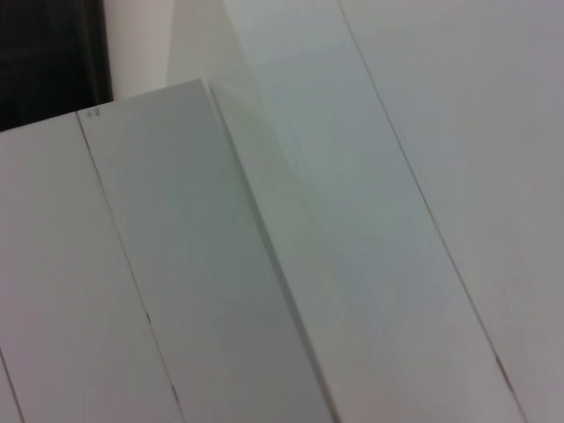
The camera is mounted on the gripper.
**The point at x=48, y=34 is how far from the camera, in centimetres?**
~366.2 cm

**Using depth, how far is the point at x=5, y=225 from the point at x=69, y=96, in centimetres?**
~305.6 cm

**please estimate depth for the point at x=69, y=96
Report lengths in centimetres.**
~417.9 cm

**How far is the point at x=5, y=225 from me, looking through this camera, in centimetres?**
~143.0 cm

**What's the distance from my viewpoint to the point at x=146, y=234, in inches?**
~58.5 in

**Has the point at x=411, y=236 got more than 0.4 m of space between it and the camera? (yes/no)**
yes

